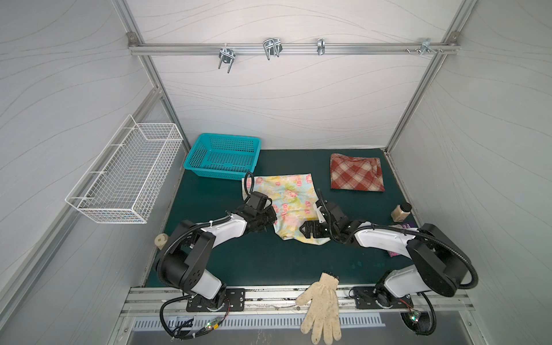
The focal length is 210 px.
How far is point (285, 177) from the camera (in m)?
1.09
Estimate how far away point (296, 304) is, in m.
0.74
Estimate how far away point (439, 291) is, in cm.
46.0
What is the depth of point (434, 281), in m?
0.46
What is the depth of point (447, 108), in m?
0.87
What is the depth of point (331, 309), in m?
0.72
